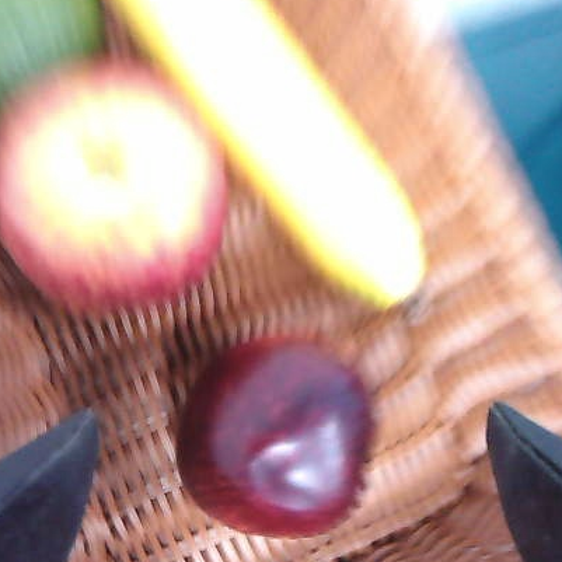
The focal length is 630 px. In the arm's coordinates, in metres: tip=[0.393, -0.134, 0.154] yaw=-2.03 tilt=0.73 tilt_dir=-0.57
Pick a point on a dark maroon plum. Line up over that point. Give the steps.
Dark maroon plum: pixel (276, 421)
Going straight down, the gripper lands at: (279, 451)
Gap right in the image ~ -0.001 m
Gap up in the image ~ 0.007 m
Image right, in the arm's axes = (cos(yaw), sin(yaw)) = (cos(-2.03), sin(-2.03)) = (-0.443, -0.896)
Image up, in the arm's axes = (-sin(yaw), cos(yaw)) = (0.896, -0.443)
Move = gap right * image right + gap up * image up = -0.001 * (-0.443, -0.896) + 0.007 * (0.896, -0.443) = (0.007, -0.002) m
New position = tip + move = (0.393, -0.134) + (0.007, -0.002) = (0.400, -0.136) m
Length of the move = sqrt(0.007**2 + (-0.002)**2) = 0.007 m
Lined up to begin with (within 0.02 m)? 0.007 < 0.02, so yes
